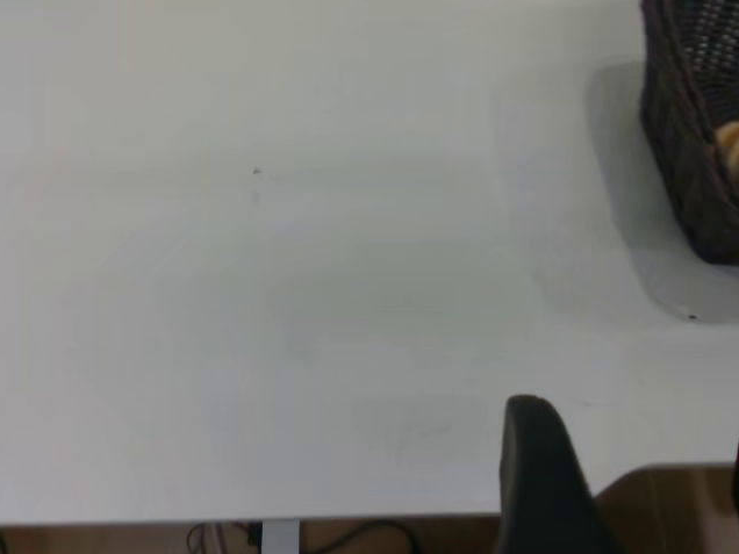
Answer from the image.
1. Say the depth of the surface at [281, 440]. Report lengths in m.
0.417
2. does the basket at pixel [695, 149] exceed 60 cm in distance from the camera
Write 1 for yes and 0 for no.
0
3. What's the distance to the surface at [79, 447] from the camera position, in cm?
42.0
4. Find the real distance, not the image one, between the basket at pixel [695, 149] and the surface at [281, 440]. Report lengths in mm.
280
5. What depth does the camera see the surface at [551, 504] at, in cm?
9.2
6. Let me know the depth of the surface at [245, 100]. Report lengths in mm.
515
